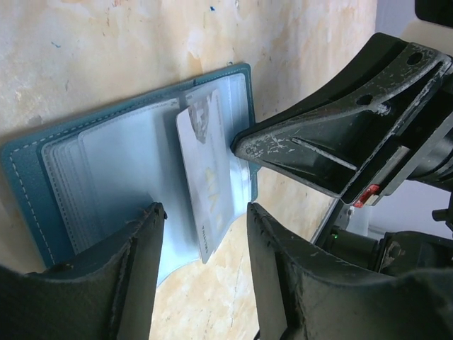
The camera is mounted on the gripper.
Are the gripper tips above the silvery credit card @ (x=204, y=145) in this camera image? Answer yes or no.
no
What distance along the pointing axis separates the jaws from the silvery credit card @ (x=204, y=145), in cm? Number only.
3.6
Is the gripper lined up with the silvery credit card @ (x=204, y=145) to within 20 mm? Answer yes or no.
yes
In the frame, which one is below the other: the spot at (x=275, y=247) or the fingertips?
the spot at (x=275, y=247)
